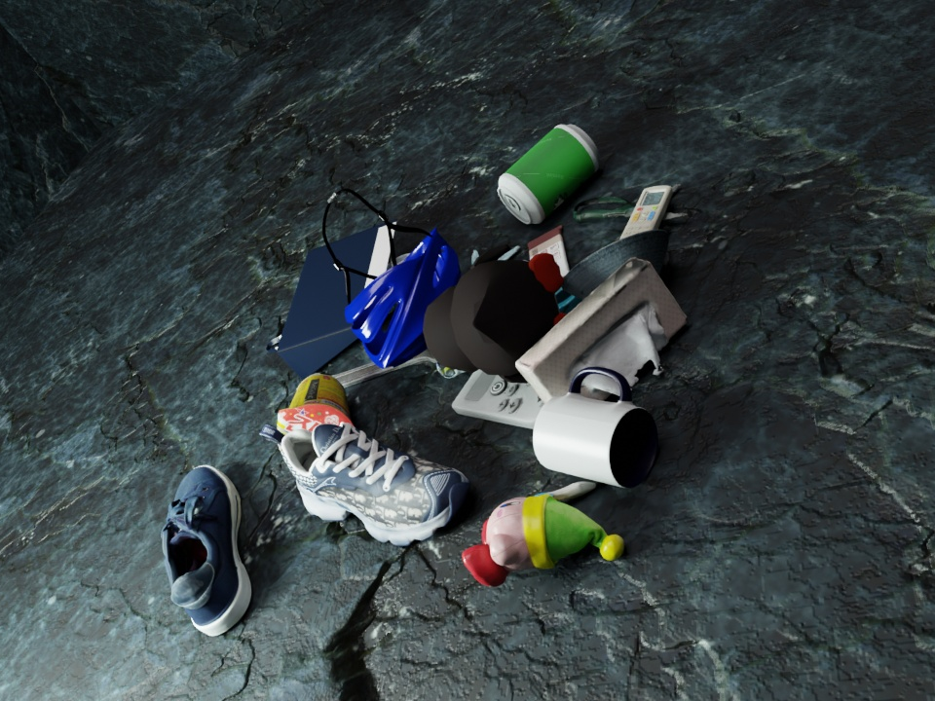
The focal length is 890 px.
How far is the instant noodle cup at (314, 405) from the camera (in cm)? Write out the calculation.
Endpoints: (276, 423), (352, 422)
True size ~ 10.1 cm
Size in the image = sqrt((352 - 276)**2 + (423 - 422)**2) = 76 px
Distance = focal length * true size / size in the image = 890 * 10.1 / 76 = 118.3 cm
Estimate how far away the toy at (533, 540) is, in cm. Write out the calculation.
Endpoints: (467, 570), (622, 538)
True size ~ 15.1 cm
Size in the image = sqrt((622 - 467)**2 + (570 - 538)**2) = 158 px
Distance = focal length * true size / size in the image = 890 * 15.1 / 158 = 85.1 cm
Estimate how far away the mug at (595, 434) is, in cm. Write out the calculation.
Endpoints: (532, 428), (657, 428)
True size ~ 12.4 cm
Size in the image = 657 - 532 = 125 px
Distance = focal length * true size / size in the image = 890 * 12.4 / 125 = 88.3 cm
